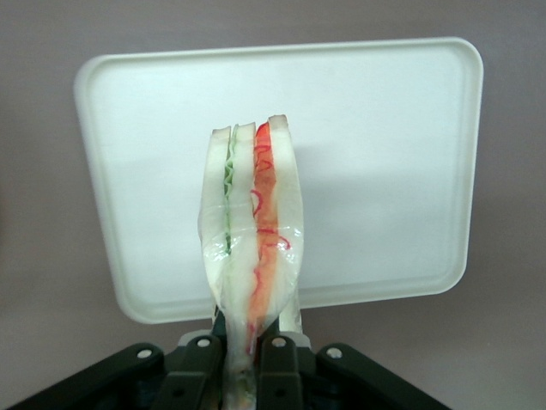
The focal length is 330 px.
Seen from the camera, the sandwich at (251,249) lies at a depth of 14 centimeters.
By my estimate, the spot at pixel (434,143) is 34 centimeters from the camera.
The distance between the camera and the tray at (386,154) comes out to 34 centimeters.
The distance separating the sandwich at (251,249) and the tray at (386,154) is roughly 25 centimeters.
By my estimate, the spot at pixel (405,383) is 9 centimeters from the camera.
distance from the spot at pixel (365,189) to the spot at pixel (232,120) is roughly 15 centimeters
In this image, the depth of the spot at pixel (365,189) is roughly 35 centimeters.
